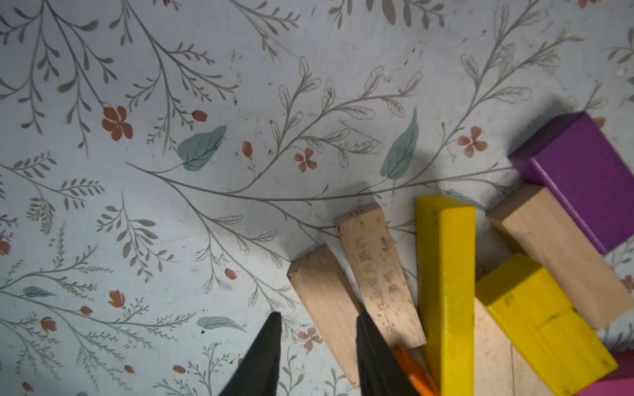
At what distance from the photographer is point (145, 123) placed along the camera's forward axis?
12.5cm

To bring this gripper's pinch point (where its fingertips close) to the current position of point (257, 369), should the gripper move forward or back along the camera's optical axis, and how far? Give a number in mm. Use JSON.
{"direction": "back", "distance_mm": 30}

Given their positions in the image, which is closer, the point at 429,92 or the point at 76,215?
the point at 429,92

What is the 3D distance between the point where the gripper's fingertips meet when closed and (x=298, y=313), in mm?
46

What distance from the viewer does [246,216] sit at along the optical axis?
0.423 feet

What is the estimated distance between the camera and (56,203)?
13.7 centimetres

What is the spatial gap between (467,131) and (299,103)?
0.087 m

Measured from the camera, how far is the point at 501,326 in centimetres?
9.9

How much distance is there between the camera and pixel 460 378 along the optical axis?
104mm

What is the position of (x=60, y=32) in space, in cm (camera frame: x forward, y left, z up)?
(12.0, 13.8, 8.3)

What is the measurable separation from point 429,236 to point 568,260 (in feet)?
0.224

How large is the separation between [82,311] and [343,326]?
0.173 metres

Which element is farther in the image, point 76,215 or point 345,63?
point 76,215

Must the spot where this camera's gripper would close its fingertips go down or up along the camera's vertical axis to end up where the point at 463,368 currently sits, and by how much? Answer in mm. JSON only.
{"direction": "down", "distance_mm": 24}

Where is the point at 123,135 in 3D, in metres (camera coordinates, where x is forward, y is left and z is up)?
(0.127, 0.110, 0.033)

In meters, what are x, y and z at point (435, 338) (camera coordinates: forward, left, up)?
(0.109, -0.058, -0.065)

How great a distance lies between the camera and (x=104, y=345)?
15.1 cm

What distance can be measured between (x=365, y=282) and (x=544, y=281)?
7.5 centimetres

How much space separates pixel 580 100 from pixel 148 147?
0.225 m

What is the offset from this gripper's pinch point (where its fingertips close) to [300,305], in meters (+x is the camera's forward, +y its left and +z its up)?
(0.041, 0.010, -0.011)

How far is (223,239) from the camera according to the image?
13.2 cm

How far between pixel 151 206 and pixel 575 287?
9.00 inches

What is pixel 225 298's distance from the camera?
0.455ft

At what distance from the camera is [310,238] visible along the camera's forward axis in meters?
0.129
